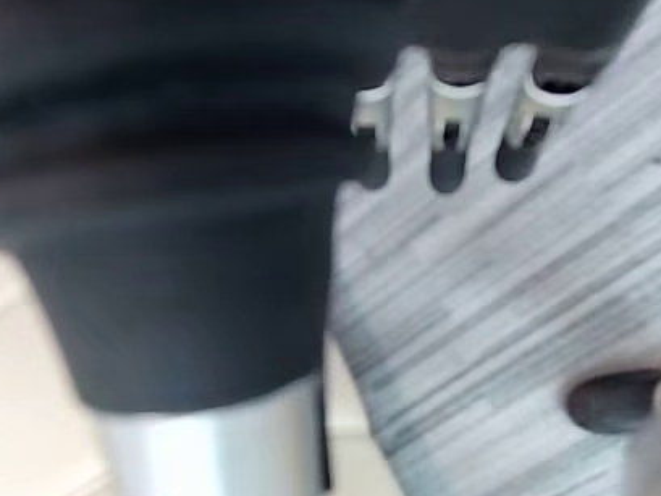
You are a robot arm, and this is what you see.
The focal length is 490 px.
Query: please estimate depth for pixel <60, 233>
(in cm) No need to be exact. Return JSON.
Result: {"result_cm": 5}
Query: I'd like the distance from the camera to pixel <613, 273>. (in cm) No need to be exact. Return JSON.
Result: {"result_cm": 52}
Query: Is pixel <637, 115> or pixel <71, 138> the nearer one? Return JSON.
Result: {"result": "pixel <71, 138>"}
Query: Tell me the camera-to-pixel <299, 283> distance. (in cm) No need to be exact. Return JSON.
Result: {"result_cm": 6}
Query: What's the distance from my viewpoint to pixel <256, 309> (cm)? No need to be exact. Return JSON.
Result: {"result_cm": 6}
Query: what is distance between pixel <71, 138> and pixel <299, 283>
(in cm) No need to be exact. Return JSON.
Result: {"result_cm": 3}
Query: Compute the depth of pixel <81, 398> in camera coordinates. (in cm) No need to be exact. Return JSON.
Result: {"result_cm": 6}
